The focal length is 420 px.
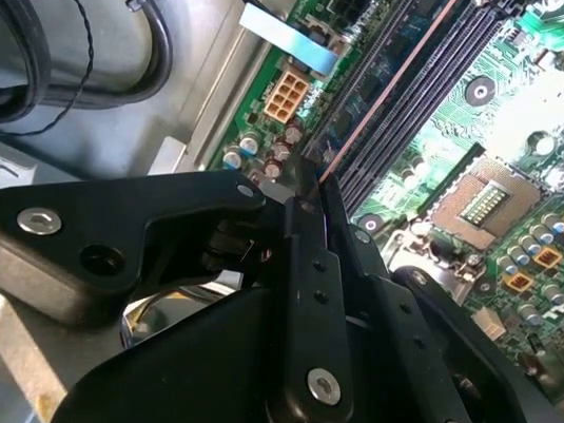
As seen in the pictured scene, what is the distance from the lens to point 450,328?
100 mm

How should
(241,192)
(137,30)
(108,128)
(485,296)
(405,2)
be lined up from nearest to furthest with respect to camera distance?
(241,192) < (405,2) < (137,30) < (108,128) < (485,296)

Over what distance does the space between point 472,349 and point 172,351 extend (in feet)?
0.22

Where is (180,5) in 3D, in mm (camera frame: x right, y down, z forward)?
(-40, -82, 164)

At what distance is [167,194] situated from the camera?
0.304 feet

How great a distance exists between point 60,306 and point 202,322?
0.074ft

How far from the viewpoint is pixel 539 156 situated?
17.7cm

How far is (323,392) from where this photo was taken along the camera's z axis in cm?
6.3

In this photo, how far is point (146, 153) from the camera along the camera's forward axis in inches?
7.79

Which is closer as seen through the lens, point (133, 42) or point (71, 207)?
point (71, 207)

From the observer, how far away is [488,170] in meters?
0.18

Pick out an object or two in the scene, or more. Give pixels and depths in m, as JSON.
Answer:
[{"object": "ram", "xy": [395, 75], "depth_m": 0.147}]

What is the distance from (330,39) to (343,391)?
0.411 ft

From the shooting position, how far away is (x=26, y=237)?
66 mm

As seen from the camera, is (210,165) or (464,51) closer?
(464,51)

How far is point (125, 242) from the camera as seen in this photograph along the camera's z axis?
75 mm

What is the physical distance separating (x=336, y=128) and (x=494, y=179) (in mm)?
77

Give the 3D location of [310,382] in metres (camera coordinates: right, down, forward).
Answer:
(0.004, 0.026, 0.063)
